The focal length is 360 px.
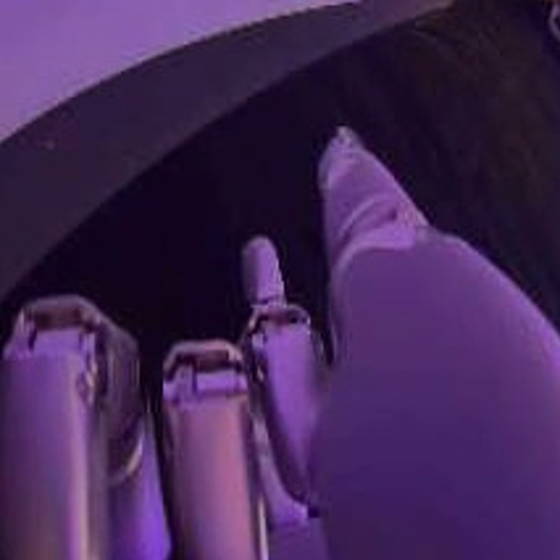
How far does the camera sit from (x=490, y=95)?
1270 millimetres

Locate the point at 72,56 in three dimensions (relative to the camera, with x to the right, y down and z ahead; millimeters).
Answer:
(-114, -93, 165)

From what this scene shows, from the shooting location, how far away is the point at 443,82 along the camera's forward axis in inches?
46.44

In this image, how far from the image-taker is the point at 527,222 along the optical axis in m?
1.057

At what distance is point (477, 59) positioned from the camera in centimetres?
135.2

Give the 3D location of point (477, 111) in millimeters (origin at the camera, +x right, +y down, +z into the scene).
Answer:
(742, -546, 1191)

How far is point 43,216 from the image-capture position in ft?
0.804

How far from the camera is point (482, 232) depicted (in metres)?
0.965

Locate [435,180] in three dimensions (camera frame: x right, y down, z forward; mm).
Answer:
(453, -246, 978)

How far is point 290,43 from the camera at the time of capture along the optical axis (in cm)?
35.3

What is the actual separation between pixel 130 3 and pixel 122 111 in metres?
0.083

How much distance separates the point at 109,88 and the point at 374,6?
1.206 ft

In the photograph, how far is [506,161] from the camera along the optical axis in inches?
44.85

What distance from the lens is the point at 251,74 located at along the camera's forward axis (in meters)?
0.344

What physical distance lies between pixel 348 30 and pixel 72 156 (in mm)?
360

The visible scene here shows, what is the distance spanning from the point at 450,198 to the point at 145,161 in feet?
3.005
